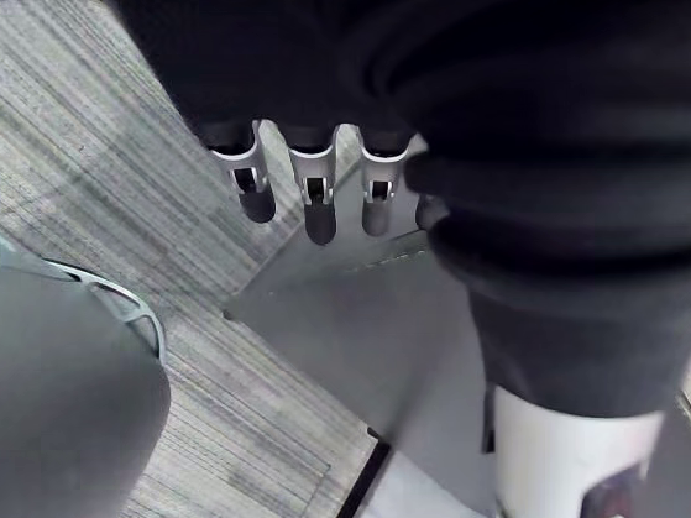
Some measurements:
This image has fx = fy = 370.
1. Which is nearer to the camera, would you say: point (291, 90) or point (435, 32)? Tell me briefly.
Looking at point (291, 90) and point (435, 32), the camera sits closer to point (435, 32).
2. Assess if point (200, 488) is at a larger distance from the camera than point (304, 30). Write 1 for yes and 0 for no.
1
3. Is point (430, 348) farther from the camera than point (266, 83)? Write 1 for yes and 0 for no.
1
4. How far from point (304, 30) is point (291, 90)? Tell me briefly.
Point (304, 30) lies at a distance from point (291, 90) of about 1.7 centimeters.
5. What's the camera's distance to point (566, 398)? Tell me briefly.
Point (566, 398) has a depth from the camera of 8.3 centimeters.
